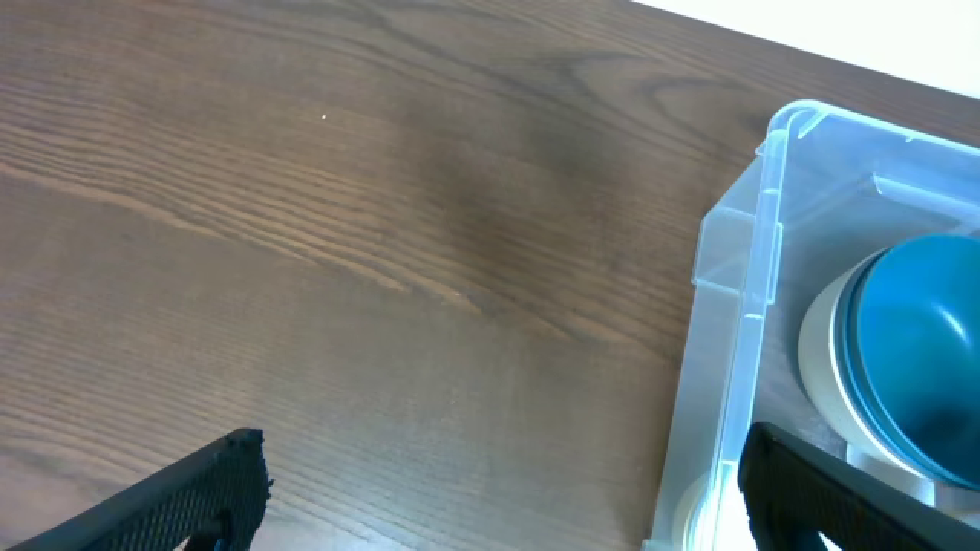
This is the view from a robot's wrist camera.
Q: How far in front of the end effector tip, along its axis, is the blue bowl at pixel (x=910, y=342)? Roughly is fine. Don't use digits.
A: Two hundred forty-nine millimetres
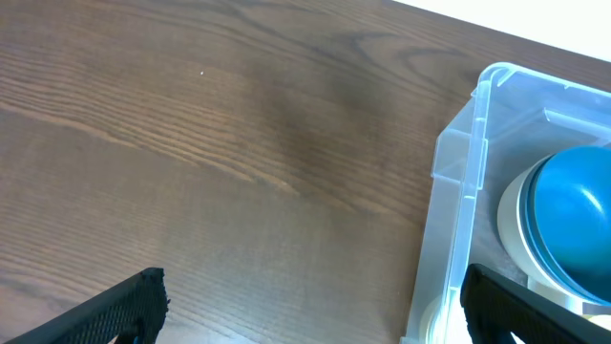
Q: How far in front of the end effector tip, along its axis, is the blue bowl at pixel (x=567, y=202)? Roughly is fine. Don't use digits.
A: Two hundred fifty-seven millimetres
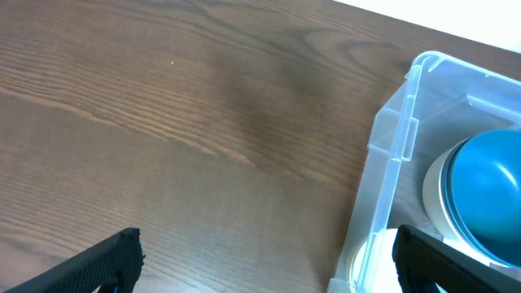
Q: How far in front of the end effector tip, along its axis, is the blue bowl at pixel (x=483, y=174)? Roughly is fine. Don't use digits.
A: Two hundred fifty-four millimetres
